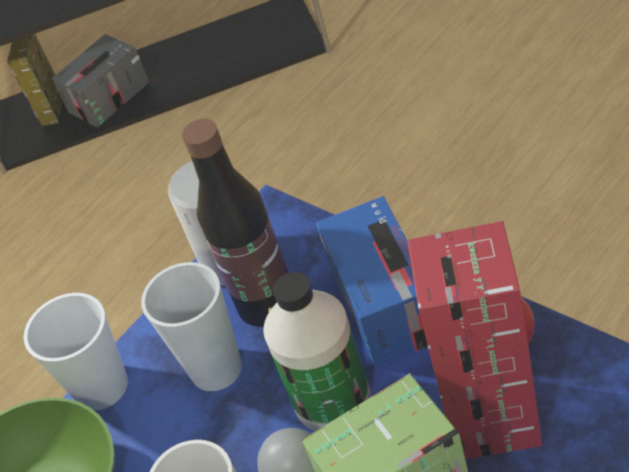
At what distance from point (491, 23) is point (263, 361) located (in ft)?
4.43

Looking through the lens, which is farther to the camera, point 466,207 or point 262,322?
point 466,207

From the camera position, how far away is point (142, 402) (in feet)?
3.63

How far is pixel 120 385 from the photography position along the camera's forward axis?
110.7cm

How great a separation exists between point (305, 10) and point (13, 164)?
0.66m

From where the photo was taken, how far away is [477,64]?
2.22m

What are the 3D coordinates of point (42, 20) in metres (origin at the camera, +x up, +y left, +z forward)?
(0.384, 0.485, 2.123)

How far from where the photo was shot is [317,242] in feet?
3.91

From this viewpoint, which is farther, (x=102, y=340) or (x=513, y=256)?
(x=513, y=256)

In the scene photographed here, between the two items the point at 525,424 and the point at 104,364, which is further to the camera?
the point at 104,364

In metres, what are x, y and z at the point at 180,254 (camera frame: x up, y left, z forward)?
(-0.032, 0.232, 2.063)

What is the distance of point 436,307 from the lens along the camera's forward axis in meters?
0.84

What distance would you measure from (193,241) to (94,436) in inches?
8.06

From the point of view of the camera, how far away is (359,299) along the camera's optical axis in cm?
103.3

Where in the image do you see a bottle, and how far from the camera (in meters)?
(314,352), 0.956 meters

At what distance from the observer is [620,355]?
3.370 feet

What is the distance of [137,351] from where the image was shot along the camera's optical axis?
114.8 centimetres

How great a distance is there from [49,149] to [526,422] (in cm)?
154.9
